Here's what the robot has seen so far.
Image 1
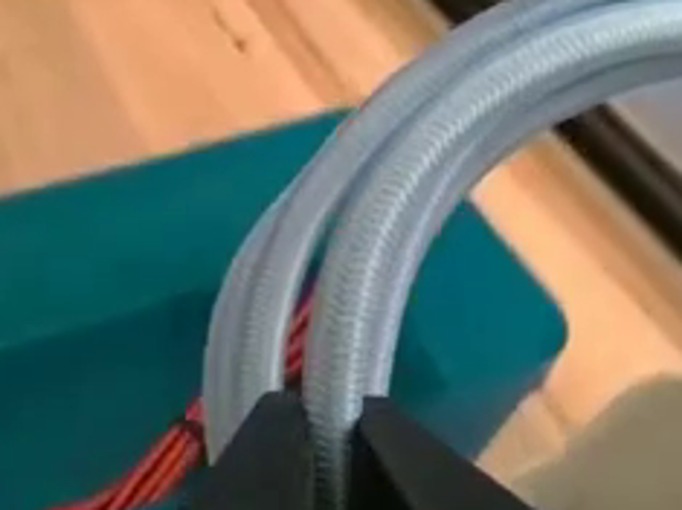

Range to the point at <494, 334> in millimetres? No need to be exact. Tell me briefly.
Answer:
It's about 327mm away.
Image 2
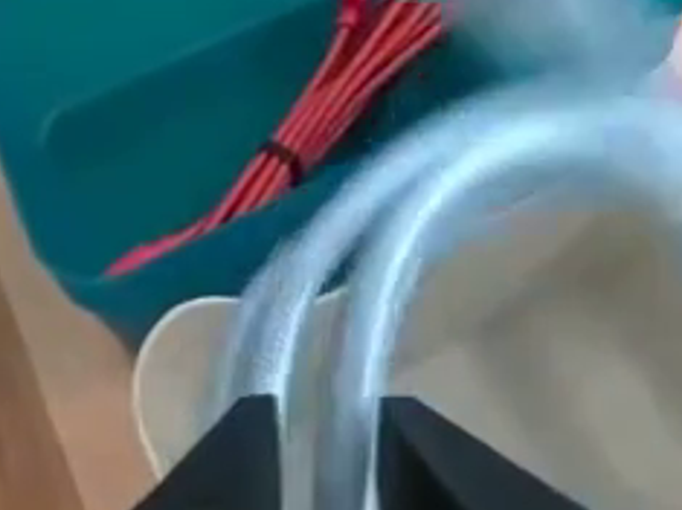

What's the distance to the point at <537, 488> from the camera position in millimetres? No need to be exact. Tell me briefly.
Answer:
Its depth is about 82mm.
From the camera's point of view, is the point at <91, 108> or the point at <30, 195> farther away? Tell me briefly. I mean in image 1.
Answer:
the point at <91, 108>
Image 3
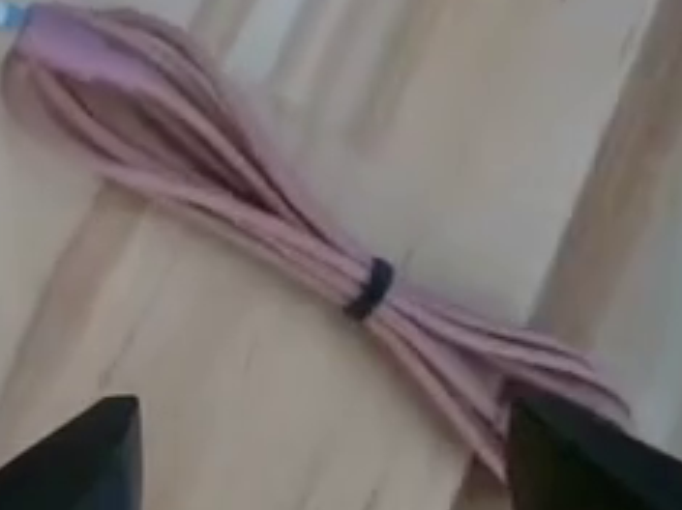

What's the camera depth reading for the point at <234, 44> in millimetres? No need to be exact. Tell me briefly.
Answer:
200mm or so.
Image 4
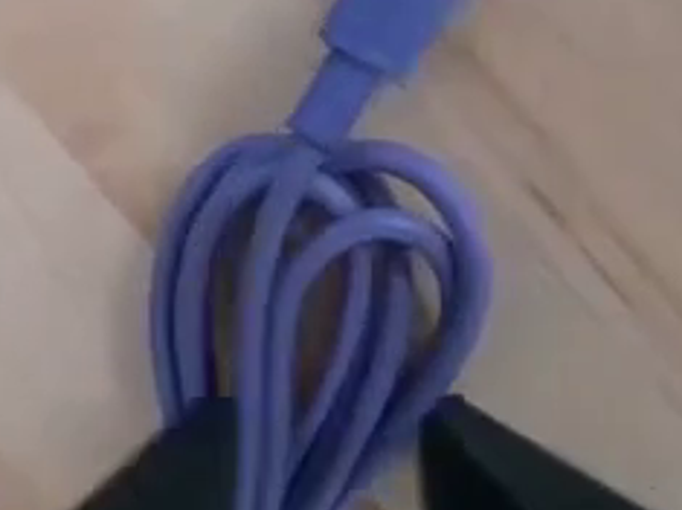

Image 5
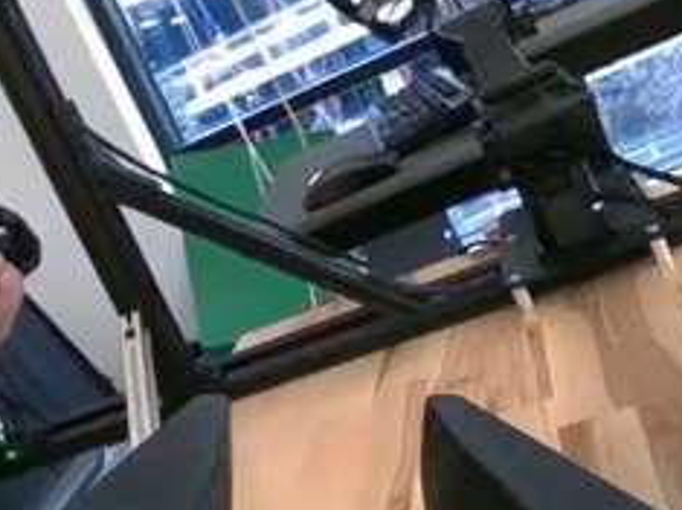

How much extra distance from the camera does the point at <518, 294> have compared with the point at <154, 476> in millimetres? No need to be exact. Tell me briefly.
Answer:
It's 662mm deeper.
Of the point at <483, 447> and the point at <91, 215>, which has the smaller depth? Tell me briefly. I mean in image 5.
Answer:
The closer one is the point at <483, 447>.
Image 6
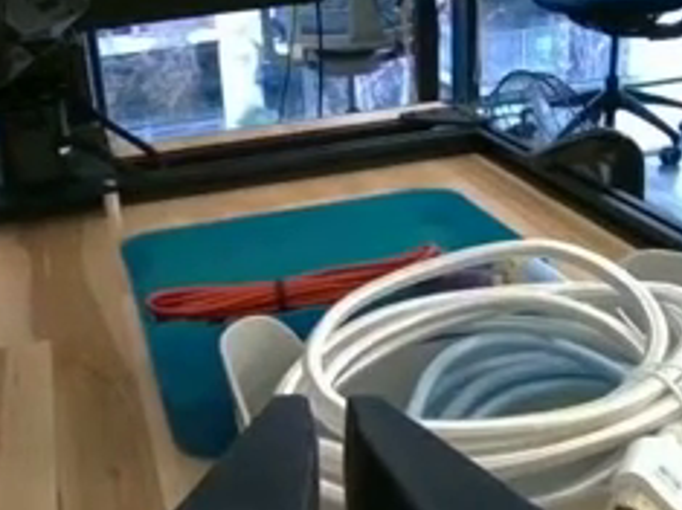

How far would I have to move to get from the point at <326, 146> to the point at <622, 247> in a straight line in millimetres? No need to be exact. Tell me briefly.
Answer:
Estimated: 289mm.
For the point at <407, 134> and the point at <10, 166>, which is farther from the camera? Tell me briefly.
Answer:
I think the point at <407, 134>.
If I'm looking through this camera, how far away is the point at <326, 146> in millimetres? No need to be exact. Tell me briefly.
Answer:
Around 807mm.
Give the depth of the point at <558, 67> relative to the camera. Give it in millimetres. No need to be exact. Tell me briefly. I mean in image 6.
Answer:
Around 3697mm.
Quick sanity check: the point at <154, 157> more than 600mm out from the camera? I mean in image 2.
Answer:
no
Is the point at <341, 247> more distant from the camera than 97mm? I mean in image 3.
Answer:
yes
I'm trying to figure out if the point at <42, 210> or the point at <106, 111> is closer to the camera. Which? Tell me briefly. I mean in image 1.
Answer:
the point at <42, 210>
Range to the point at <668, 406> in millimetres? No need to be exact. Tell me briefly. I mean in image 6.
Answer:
Looks like 254mm.
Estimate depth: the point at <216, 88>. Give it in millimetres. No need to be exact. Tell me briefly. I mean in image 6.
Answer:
Roughly 3418mm from the viewpoint.
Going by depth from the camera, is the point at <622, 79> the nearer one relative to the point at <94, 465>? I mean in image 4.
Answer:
yes
